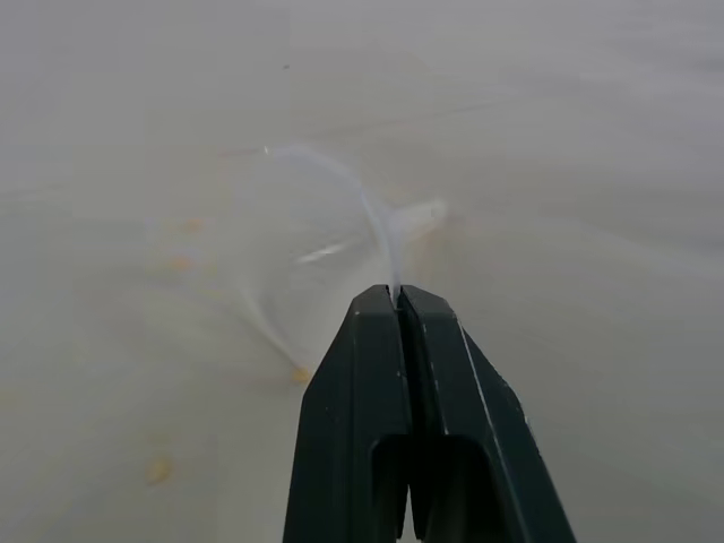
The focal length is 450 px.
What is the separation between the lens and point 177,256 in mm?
174

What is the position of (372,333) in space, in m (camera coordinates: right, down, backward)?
(0.002, 0.010, -0.072)

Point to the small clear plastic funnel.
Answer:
(338, 209)

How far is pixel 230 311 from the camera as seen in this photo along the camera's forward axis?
0.514 ft

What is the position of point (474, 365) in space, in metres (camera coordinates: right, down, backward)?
(0.017, 0.014, -0.066)

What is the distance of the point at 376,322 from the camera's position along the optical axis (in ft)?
0.244

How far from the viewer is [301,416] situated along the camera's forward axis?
0.062 m

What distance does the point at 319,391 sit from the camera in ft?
0.210

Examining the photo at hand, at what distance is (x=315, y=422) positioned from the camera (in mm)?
61

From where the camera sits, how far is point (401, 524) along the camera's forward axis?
0.215ft

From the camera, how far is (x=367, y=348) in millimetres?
69
